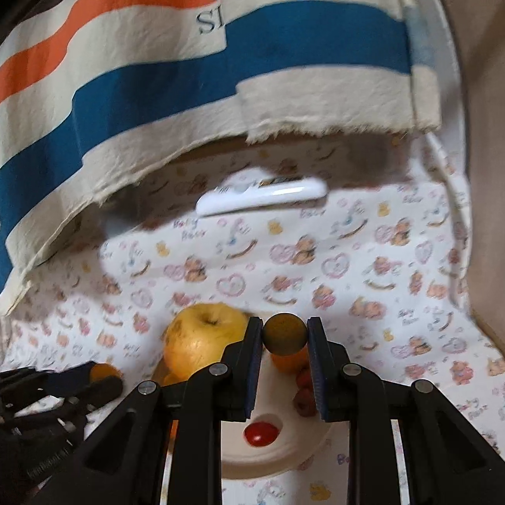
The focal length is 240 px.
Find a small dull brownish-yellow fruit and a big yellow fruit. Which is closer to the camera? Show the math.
Small dull brownish-yellow fruit: pixel (283, 333), depth ~ 11.5 cm
Big yellow fruit: pixel (201, 330), depth ~ 18.6 cm
Compare the depths: 11.5 < 18.6
Closer: small dull brownish-yellow fruit
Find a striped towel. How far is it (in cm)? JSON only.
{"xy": [236, 63], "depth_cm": 14.5}
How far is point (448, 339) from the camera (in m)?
0.244
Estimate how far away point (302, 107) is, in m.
0.150
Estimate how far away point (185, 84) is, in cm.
18.9
